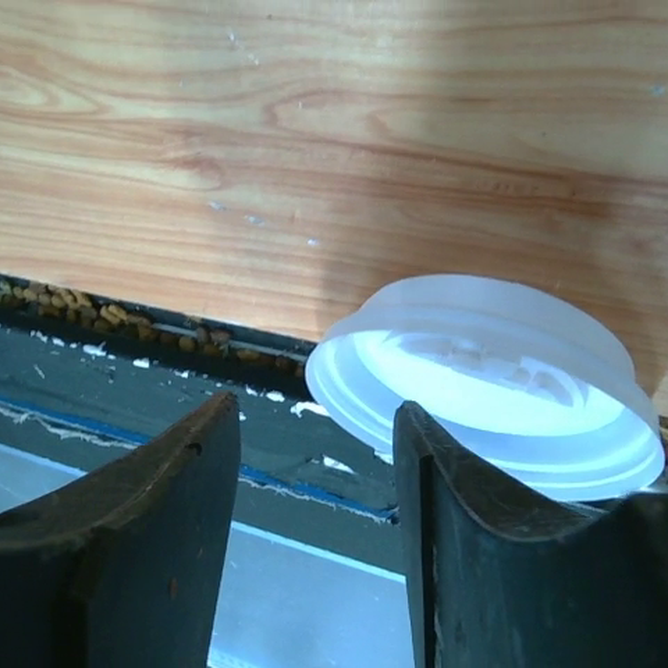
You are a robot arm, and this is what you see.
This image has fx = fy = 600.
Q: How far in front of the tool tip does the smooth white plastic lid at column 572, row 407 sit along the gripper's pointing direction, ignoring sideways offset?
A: 0.005 m
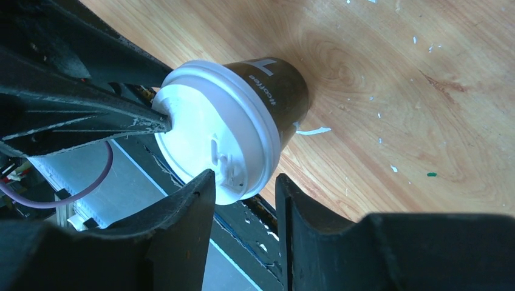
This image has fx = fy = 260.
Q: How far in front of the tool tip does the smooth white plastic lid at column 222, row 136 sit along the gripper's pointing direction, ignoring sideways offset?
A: 0.006 m
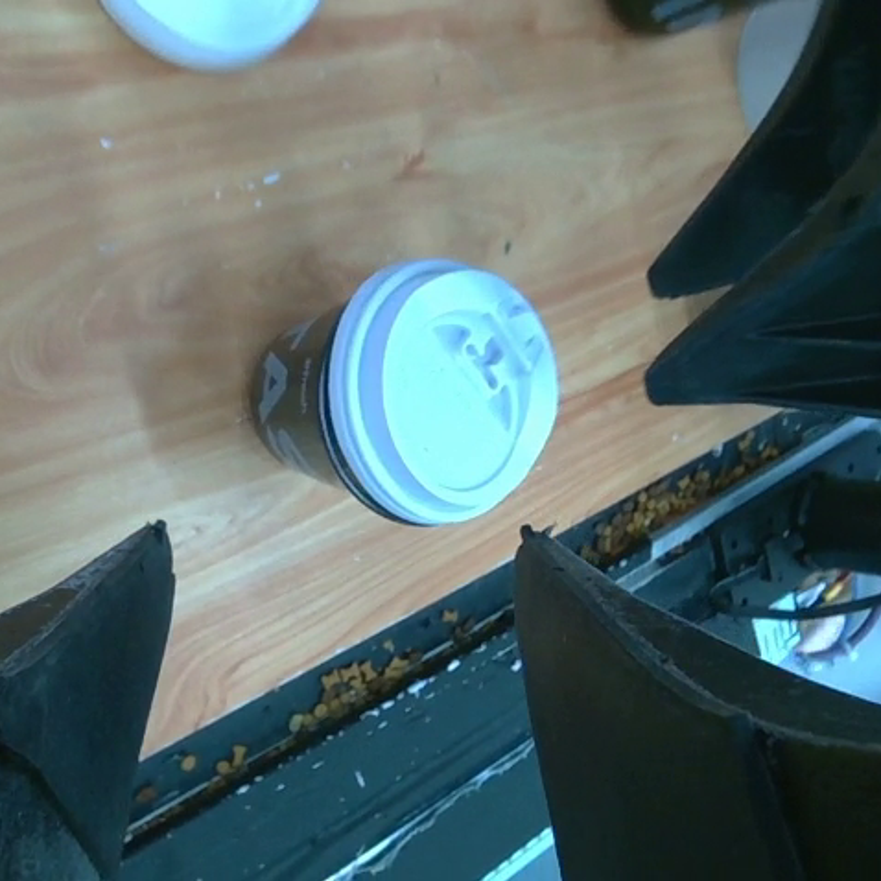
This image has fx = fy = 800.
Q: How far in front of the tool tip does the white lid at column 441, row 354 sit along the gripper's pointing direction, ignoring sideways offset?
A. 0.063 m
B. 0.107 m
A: B. 0.107 m
